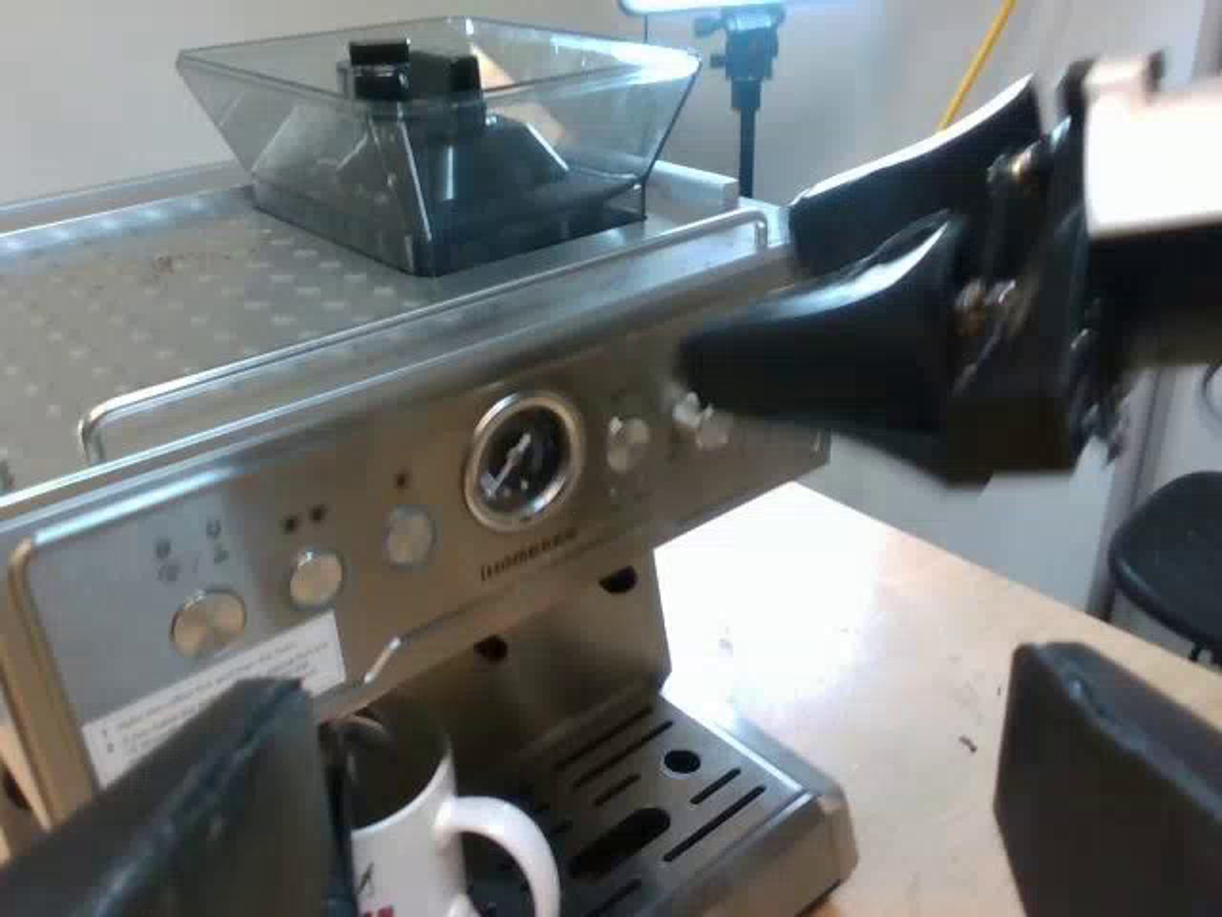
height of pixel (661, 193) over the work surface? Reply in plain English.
Measured up from the work surface, pixel (661, 193) is at 32.7 centimeters.
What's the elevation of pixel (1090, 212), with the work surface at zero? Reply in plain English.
Pixel (1090, 212) is 38.4 centimeters above the work surface.
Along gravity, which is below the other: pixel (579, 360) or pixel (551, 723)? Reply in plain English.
Of pixel (579, 360) and pixel (551, 723), pixel (551, 723) is lower.
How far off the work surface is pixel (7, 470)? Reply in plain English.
Relative to the work surface, the height of pixel (7, 470) is 32.4 centimeters.
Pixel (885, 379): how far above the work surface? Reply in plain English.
Pixel (885, 379) is 34.2 centimeters above the work surface.
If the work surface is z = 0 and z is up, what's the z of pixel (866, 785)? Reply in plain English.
Pixel (866, 785) is 0.0 centimeters above the work surface.
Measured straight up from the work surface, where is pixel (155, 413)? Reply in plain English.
Pixel (155, 413) is 33.1 centimeters above the work surface.
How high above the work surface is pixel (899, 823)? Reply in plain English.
Relative to the work surface, the height of pixel (899, 823) is 0.0 centimeters.
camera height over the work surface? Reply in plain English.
The camera is 45.2 centimeters above the work surface.
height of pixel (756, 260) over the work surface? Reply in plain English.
Pixel (756, 260) is 32.4 centimeters above the work surface.
